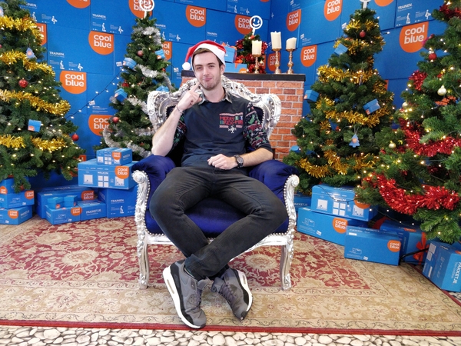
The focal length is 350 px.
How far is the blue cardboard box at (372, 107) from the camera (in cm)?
304.7
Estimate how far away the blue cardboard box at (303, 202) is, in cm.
350.0
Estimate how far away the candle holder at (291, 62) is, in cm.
385.4
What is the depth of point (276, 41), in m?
3.713
